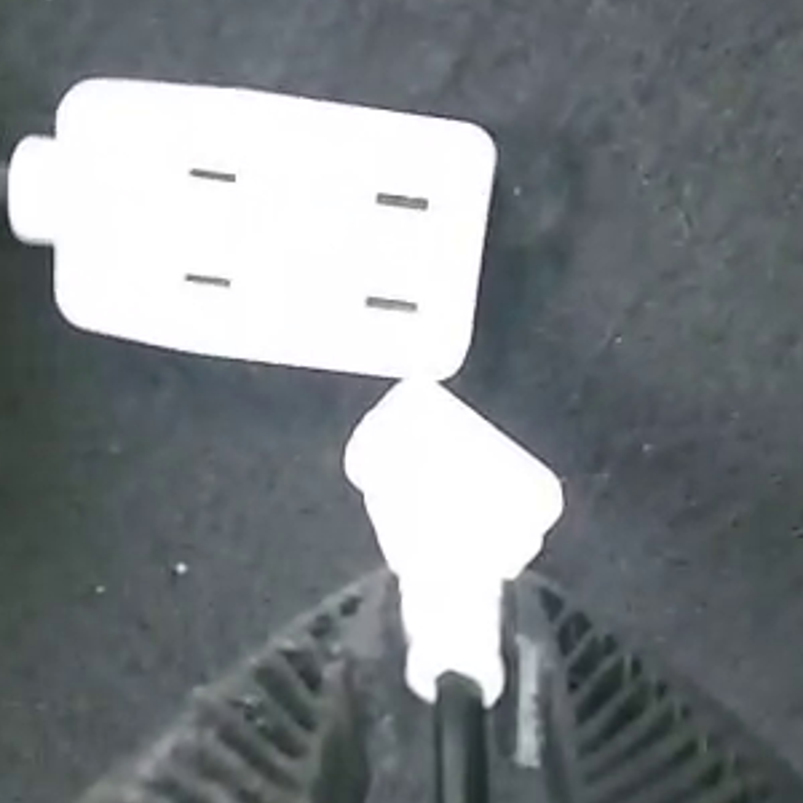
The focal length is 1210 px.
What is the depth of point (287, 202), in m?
0.141
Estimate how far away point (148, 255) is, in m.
0.142
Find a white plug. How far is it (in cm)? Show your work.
Position in the image: (258, 226)
Edges: (10, 193), (479, 256)
Apparent size = √((479 - 10)² + (256 - 193)²) = 473 px
Real size ≈ 5.6 cm
Depth = focal length × real size / apparent size = 1210 × 5.6 / 473 = 14.3 cm
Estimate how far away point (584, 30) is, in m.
0.154
